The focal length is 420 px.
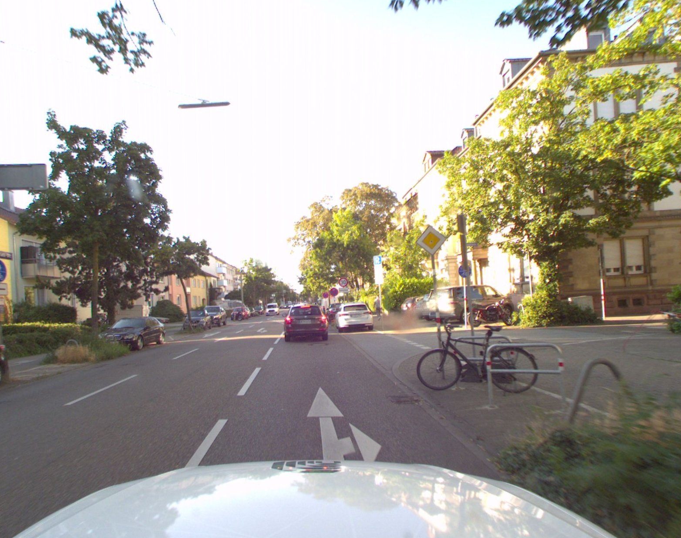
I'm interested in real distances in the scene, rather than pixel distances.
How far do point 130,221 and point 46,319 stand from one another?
1348 centimetres

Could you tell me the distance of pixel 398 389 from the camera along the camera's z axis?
289 inches

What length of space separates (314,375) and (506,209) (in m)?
14.0

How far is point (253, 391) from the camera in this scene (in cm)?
716

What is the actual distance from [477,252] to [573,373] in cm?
2508

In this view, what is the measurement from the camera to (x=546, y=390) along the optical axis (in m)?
6.44

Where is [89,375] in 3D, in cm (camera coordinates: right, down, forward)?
(-659, 275, 1036)

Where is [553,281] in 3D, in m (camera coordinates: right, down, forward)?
(9.17, 0.59, 19.47)

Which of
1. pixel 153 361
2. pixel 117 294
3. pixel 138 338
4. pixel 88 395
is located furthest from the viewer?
pixel 117 294

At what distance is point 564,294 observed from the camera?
874 inches

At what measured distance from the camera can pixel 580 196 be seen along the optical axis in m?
17.2

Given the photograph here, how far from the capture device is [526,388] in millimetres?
6506

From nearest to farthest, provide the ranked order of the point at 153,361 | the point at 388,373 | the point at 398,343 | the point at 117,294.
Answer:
the point at 388,373 → the point at 153,361 → the point at 398,343 → the point at 117,294

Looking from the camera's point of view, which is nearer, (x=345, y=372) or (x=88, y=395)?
(x=88, y=395)

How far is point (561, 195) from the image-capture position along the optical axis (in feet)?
57.3

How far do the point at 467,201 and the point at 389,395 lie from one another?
15825 millimetres

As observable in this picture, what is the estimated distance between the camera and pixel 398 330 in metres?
20.2

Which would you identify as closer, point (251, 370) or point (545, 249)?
point (251, 370)

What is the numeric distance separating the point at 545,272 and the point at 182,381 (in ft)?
54.6

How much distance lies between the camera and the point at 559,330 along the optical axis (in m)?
15.6

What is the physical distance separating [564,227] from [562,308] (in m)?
3.32

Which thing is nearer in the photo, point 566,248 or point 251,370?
point 251,370

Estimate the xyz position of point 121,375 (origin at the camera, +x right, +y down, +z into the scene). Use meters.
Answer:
(-5.50, 2.60, 9.93)
